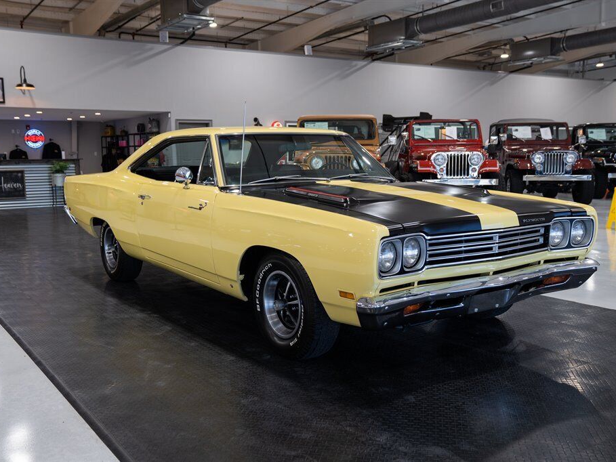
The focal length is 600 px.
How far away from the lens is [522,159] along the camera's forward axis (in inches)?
492

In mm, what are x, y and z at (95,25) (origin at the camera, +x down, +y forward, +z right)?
(-5216, 15094, -5378)

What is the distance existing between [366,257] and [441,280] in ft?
1.73

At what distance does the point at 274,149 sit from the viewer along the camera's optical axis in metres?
4.12

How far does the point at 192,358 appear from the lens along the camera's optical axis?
3.52m

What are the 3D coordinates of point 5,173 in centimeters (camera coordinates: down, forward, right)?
(-134, 1381, -701)

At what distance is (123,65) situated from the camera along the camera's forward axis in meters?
14.8

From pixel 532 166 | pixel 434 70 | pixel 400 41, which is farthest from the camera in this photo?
pixel 434 70

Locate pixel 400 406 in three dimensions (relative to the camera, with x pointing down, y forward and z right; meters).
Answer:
(0.84, 2.84, 0.44)

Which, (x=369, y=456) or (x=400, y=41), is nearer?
(x=369, y=456)

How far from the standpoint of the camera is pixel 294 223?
3117mm

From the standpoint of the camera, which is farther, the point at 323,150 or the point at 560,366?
the point at 323,150

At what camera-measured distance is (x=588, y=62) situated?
88.1 ft

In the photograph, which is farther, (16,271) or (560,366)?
(16,271)

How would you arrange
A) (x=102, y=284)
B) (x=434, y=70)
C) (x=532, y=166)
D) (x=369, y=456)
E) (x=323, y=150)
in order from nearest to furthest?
1. (x=369, y=456)
2. (x=323, y=150)
3. (x=102, y=284)
4. (x=532, y=166)
5. (x=434, y=70)

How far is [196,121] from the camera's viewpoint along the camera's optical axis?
1621 centimetres

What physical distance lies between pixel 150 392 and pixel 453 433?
1504 millimetres

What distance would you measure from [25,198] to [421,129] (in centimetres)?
929

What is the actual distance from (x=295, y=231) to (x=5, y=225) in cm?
888

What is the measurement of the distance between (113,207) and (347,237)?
2.79 meters

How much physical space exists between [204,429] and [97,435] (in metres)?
0.46

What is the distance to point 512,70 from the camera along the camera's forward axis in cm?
2552

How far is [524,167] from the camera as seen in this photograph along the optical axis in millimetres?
12317
